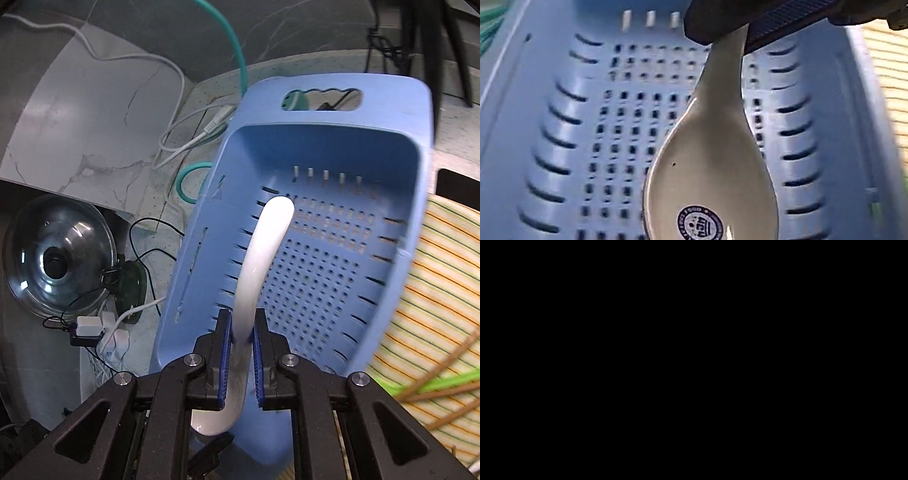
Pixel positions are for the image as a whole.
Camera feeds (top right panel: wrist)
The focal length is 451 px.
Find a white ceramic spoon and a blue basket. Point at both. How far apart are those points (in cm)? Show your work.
White ceramic spoon: pixel (712, 195), depth ~ 13.4 cm
Blue basket: pixel (548, 122), depth ~ 24.5 cm
Difference in the image plane ~ 9.9 cm
Depth difference = 24.5 - 13.4 = 11.1 cm
Straight-line distance = sqrt(difference in the image plane**2 + depth difference**2) = sqrt(9.9**2 + 11.1**2) = 14.9 cm
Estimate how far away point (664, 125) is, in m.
0.27
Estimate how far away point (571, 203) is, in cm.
22.7
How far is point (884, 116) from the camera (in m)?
0.18
